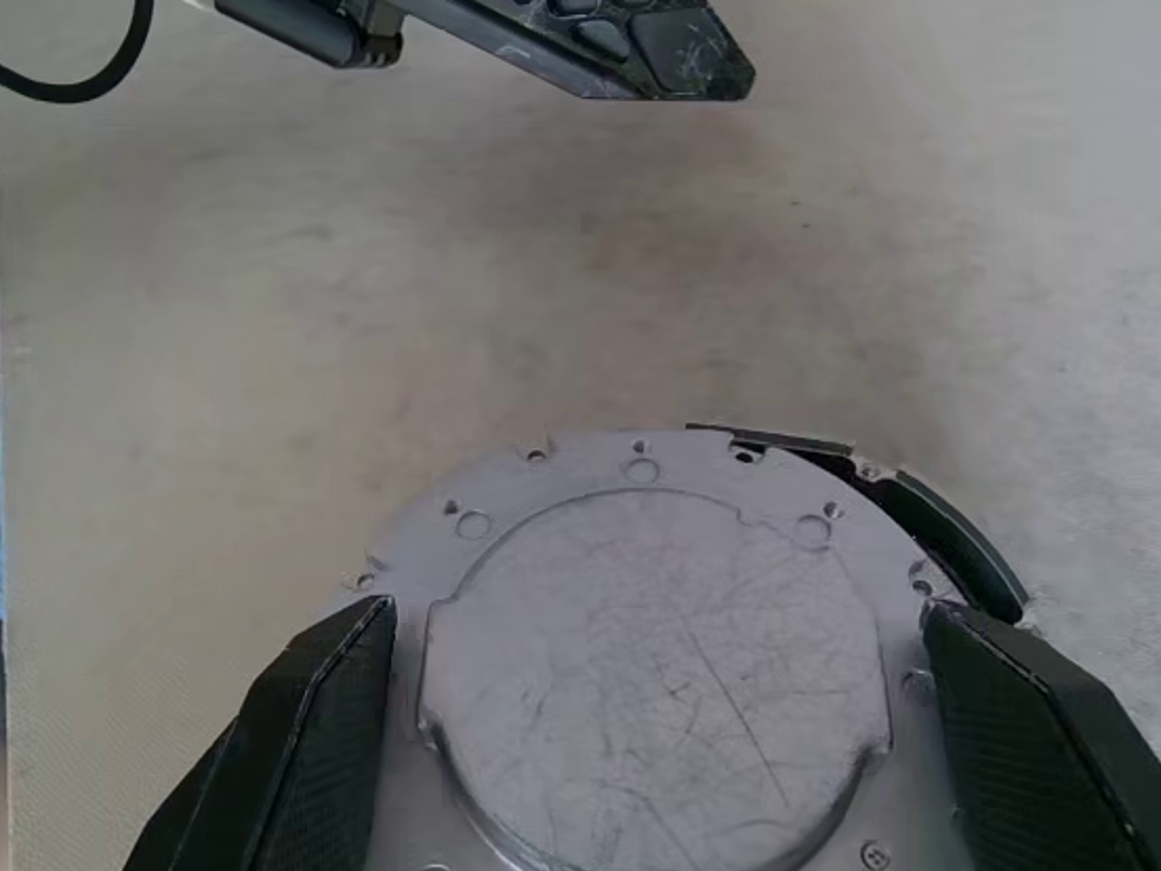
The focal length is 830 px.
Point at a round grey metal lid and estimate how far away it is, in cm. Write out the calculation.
Pixel: (667, 787)
Endpoints: (392, 720), (934, 720)
Size in the image = 934 − 392 = 542 px
Physical size ≈ 6.2 cm
Distance = focal length × physical size ÷ size in the image = 830 × 6.2 ÷ 542 = 9.5 cm
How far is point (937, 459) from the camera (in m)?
0.158
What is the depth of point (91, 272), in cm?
23.2
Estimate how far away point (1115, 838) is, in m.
0.064
